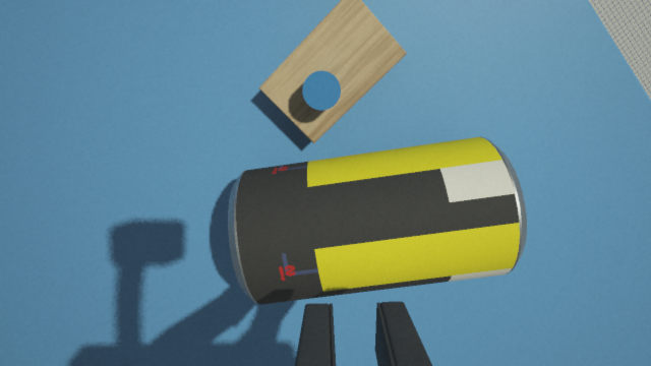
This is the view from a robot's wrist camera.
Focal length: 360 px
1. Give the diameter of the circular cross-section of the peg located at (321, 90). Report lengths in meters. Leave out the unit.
0.017
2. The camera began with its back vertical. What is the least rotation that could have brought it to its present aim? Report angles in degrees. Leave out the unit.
73
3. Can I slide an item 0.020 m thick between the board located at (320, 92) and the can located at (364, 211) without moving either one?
Nope.
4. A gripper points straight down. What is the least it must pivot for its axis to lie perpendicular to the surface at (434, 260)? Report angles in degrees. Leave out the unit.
14
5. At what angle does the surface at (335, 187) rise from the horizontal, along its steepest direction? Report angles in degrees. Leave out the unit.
52
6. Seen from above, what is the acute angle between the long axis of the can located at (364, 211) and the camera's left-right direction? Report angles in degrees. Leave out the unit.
8
